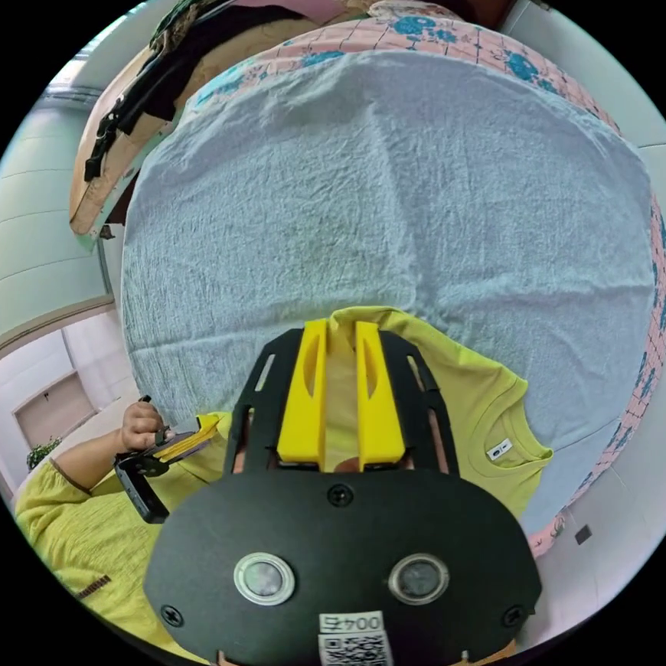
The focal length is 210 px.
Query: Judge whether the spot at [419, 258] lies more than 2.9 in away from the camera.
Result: Yes
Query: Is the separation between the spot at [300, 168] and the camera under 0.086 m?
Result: No
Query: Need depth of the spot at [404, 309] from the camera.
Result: About 191 mm
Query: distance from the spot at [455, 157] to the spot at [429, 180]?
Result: About 38 mm
